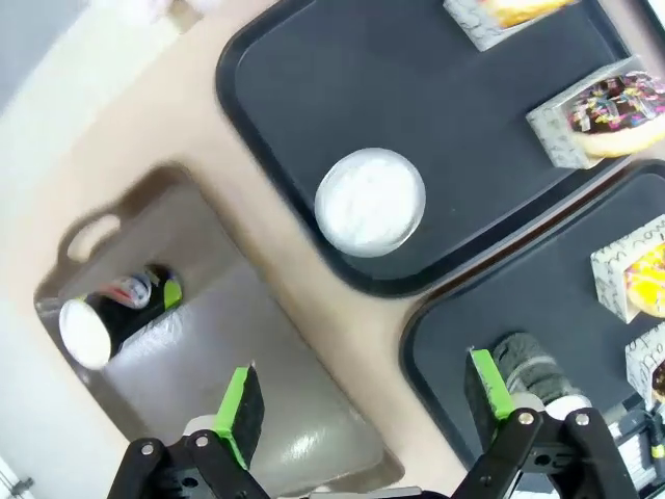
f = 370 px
Looking through the camera, point <453, 106> is about 27 cm away.
The range from the camera to point <467, 134> is 27 cm.
From where the picture was taken, point <224, 280> is about 33 cm away.
The direct distance between point <65, 456> and point <248, 41> works out to 65 cm.
Of the pair point <306, 261> and point <65, 456>, the one farther out is point <65, 456>.
Point <248, 41> is at a depth of 27 cm.
Taking depth into account, point <130, 18> and point <306, 261> are 30 cm apart.
In this image, the depth of point <130, 18> is roughly 26 cm.
